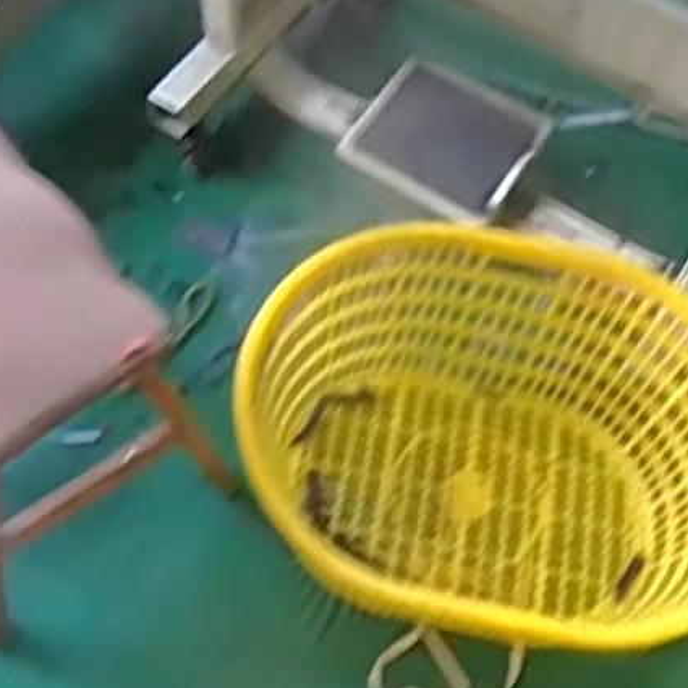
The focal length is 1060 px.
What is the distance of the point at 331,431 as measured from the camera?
4.677ft

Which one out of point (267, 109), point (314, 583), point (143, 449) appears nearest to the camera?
point (143, 449)

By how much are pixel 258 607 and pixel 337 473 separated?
200mm

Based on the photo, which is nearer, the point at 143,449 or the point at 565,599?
the point at 143,449

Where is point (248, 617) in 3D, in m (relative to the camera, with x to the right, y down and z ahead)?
(-0.119, 0.341, 1.336)

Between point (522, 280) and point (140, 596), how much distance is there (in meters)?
0.616

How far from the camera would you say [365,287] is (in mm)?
1290

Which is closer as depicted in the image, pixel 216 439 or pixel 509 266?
pixel 509 266

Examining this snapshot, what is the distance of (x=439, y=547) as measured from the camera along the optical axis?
138.0 cm

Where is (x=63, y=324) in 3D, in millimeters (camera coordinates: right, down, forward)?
(-245, -17, 923)

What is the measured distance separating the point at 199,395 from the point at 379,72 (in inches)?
21.65

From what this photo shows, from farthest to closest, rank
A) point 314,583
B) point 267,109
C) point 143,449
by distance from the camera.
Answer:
point 267,109, point 314,583, point 143,449

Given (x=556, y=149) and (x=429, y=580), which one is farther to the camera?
(x=556, y=149)

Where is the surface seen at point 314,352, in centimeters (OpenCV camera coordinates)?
(-3.7, 1.0, 134.2)

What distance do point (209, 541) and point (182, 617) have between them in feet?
0.322

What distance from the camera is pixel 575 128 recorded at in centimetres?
156.4

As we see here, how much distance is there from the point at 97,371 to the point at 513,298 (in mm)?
590

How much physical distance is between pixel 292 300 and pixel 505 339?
342 mm

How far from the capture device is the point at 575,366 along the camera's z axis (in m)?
1.391

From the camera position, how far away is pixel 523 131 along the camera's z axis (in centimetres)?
144.1

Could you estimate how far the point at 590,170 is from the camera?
5.201ft

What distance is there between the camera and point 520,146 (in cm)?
144.2

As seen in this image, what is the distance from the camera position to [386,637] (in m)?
1.334
